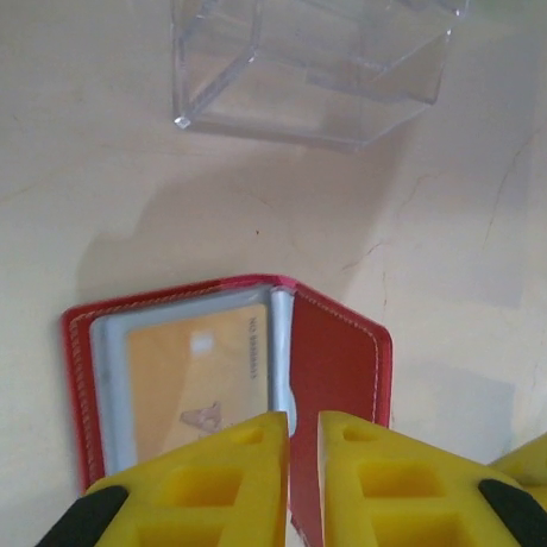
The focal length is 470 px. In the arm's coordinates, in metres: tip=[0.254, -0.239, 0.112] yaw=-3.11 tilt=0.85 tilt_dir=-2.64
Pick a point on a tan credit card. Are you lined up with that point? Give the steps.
Tan credit card: pixel (194, 375)
Where the gripper would land if it went straight down: (110, 346)
Offset right in the picture ≈ 0.030 m
Offset up in the picture ≈ -0.017 m
Picture right, in the arm's axes = (cos(yaw), sin(yaw)) = (cos(-3.11), sin(-3.11)) = (-1.000, -0.032)
Picture up, in the arm's axes = (-sin(yaw), cos(yaw)) = (0.032, -1.000)
Move = offset right * picture right + offset up * picture up = 0.030 * (-1.000, -0.032) + (-0.017) * (0.032, -1.000) = (-0.031, 0.016) m
New position = tip + move = (0.254, -0.239) + (-0.031, 0.016) = (0.223, -0.223) m
Length of the move = sqrt((-0.031)^2 + 0.016^2) = 0.035 m
Lined up (within 0.02 m)? 0.035 >= 0.02, so no
